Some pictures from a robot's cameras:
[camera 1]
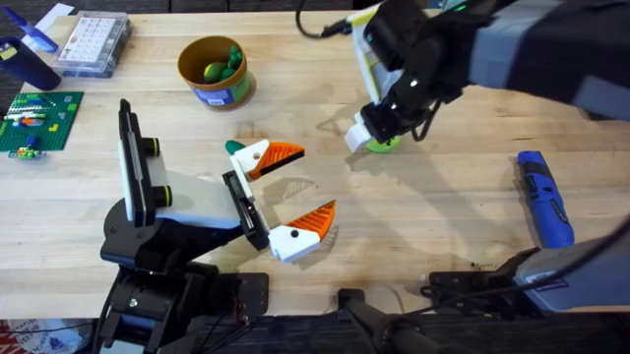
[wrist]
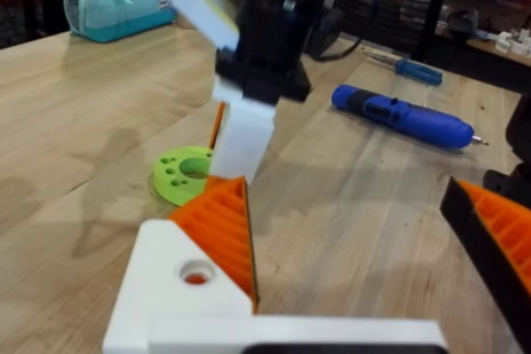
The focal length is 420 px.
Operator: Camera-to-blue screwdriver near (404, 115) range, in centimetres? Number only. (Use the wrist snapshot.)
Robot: 61.1
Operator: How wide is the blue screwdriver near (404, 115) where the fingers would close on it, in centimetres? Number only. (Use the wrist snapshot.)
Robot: 4.3
